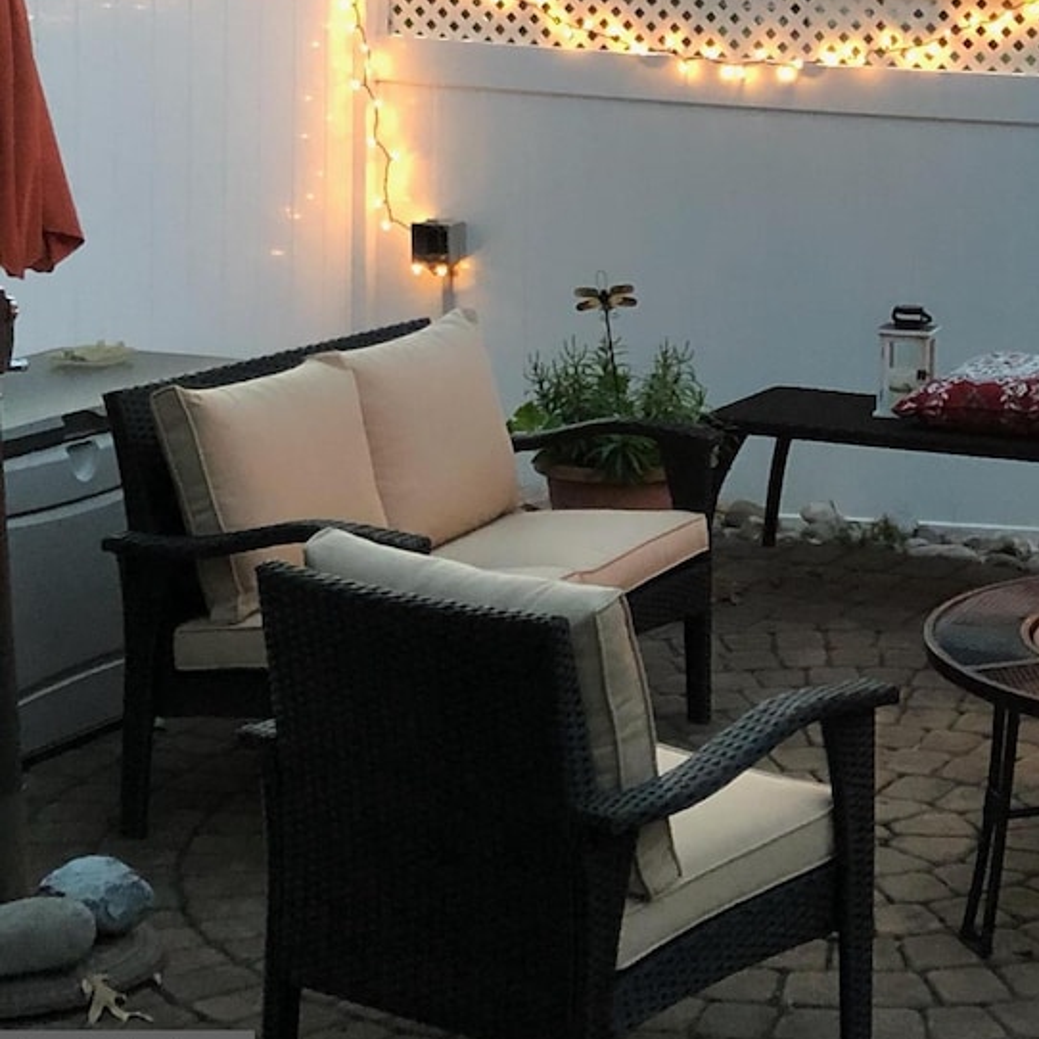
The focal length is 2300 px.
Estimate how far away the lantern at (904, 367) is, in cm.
586.7
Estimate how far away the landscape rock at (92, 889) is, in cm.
371.7
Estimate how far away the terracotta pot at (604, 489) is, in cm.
570.7
